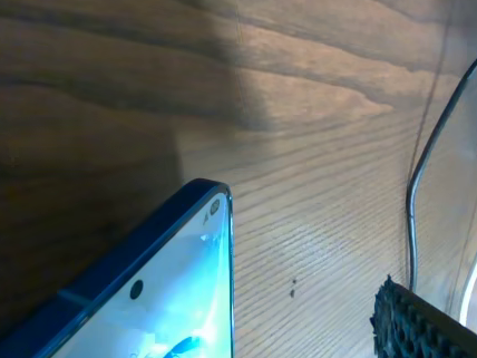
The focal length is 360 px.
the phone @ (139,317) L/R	left
